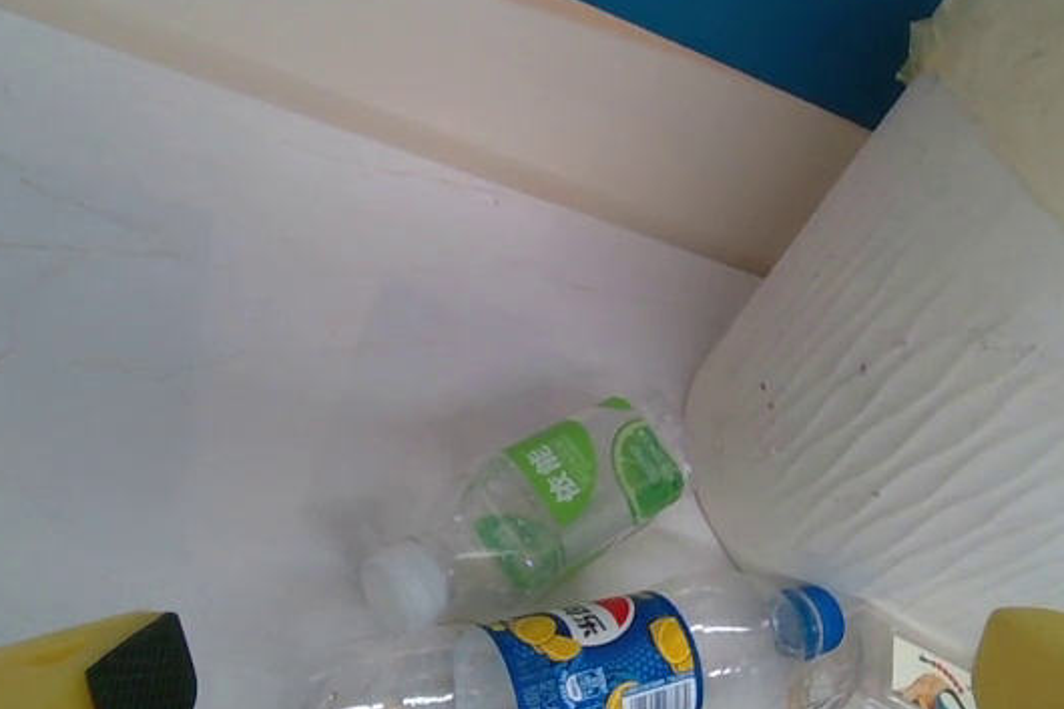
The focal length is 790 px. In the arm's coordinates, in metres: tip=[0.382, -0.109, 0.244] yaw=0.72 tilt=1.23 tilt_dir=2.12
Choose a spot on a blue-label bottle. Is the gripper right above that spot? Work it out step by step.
Blue-label bottle: pixel (577, 689)
Spot straight below the gripper: below the image
Offset right in the image ≈ 0.076 m
Offset up in the image ≈ 0.060 m
Image right, in the arm's axes = (cos(yaw), sin(yaw)) = (cos(0.72), sin(0.72)) = (0.752, 0.659)
Image up, in the arm's axes = (-sin(yaw), cos(yaw)) = (-0.659, 0.752)
Move = offset right × image right + offset up × image up = 0.076 × (0.752, 0.659) + 0.060 × (-0.659, 0.752) = (0.018, 0.095) m
Goal = tip + move = (0.382, -0.109) + (0.018, 0.095) = (0.400, -0.014) m
Distance to move = √(0.018² + 0.095²) = 0.097 m
Lined up (within 0.02 m)? 0.097 ≥ 0.02, so no
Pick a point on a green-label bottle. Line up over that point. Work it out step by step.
Green-label bottle: pixel (557, 499)
Spot straight below the gripper: below the image
Offset right in the image ≈ 0.069 m
Offset up in the image ≈ 0.133 m
Image right, in the arm's axes = (cos(yaw), sin(yaw)) = (cos(0.72), sin(0.72)) = (0.752, 0.659)
Image up, in the arm's axes = (-sin(yaw), cos(yaw)) = (-0.659, 0.752)
Move = offset right × image right + offset up × image up = 0.069 × (0.752, 0.659) + 0.133 × (-0.659, 0.752) = (-0.036, 0.145) m
Goal = tip + move = (0.382, -0.109) + (-0.036, 0.145) = (0.346, 0.036) m
Distance to move = √((-0.036)² + 0.145²) = 0.149 m
Lined up before the move (within 0.02 m)? 0.149 ≥ 0.02, so no
